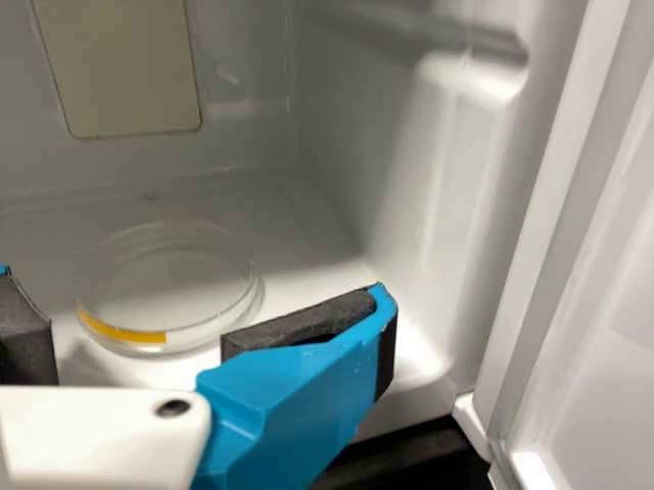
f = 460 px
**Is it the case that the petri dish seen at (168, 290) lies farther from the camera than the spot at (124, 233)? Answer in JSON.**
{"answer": false}

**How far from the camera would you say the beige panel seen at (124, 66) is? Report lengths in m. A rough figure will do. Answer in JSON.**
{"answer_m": 0.32}

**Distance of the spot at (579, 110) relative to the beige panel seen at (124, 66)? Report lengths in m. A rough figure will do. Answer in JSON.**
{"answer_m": 0.30}

